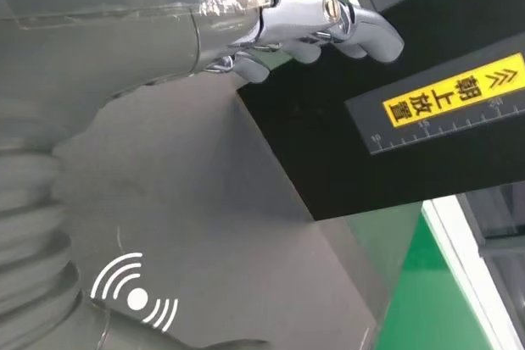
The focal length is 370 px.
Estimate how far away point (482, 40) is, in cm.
22.2
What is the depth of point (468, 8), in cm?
21.8
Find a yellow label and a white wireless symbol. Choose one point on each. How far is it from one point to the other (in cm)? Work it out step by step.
Yellow label: at (500, 77), depth ≈ 22.7 cm
White wireless symbol: at (138, 297), depth ≈ 21.4 cm
Gap across the image ≈ 25.8 cm
Depth gap = 22.7 - 21.4 = 1.3 cm
Total distance = √(gap across the image² + depth gap²) = √(25.8² + 1.3²) = 25.8 cm
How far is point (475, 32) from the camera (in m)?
0.222
